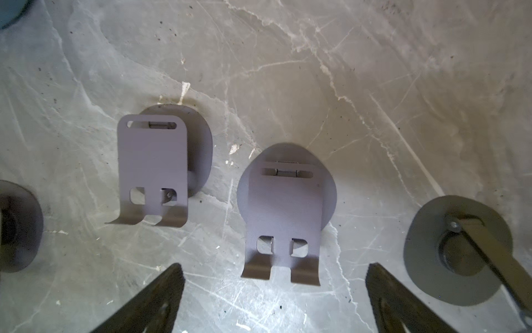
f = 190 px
end effector to the grey phone stand near [287, 188] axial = 6.3 centimetres
the grey phone stand near [287, 188] left-right offset = Right: 1.1 centimetres
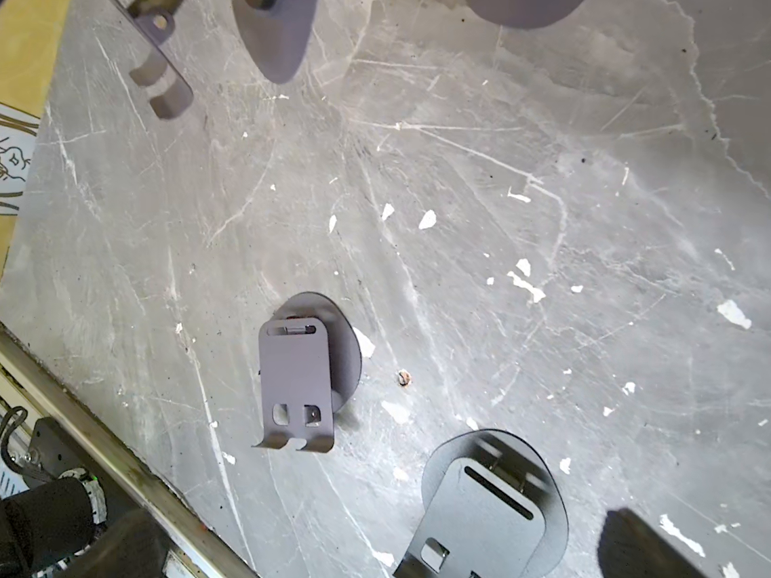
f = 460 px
end effector to the grey metal phone stand near [489, 539] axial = 10.7 centimetres
the grey metal phone stand near [489, 539] left-right offset = Right: 6.6 centimetres
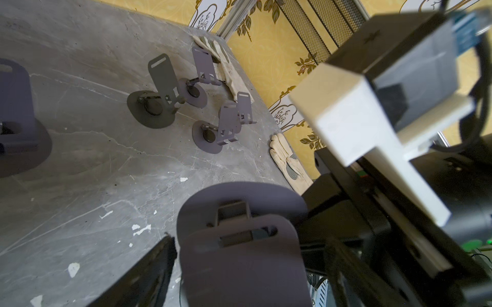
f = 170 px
end effector to the dark grey metal phone stand near [192, 91] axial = 39.2 centimetres
the dark grey metal phone stand near [192, 91] left-right offset = Left: 14.0 centimetres
